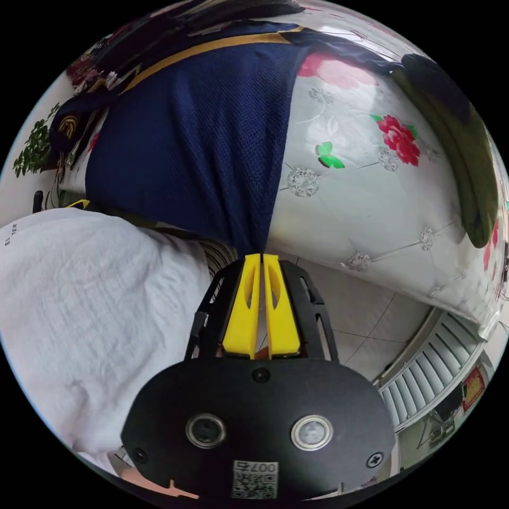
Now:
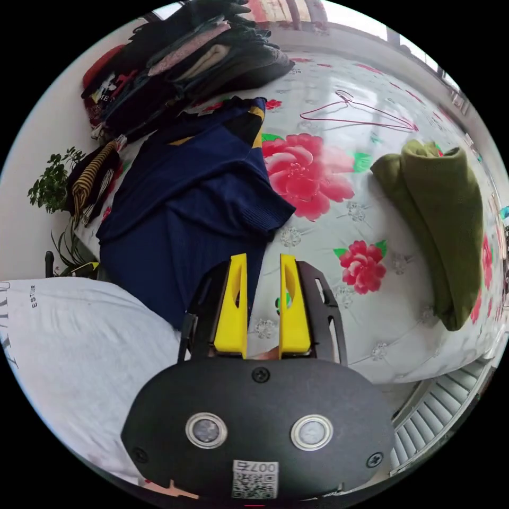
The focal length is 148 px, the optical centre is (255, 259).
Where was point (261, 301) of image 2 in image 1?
[297, 149]
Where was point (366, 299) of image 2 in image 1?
[408, 170]
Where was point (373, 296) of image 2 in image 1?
[414, 170]
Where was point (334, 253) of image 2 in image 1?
[371, 118]
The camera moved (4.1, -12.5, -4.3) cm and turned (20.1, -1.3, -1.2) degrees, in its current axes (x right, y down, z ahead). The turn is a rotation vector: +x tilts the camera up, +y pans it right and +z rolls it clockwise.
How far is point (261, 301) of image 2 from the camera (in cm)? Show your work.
In image 1: (297, 149)
Lens distortion: too large to triangulate
Estimated depth ~ 20.5 cm
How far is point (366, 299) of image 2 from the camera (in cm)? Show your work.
In image 1: (408, 170)
Lens distortion: too large to triangulate
Estimated depth ~ 17.4 cm
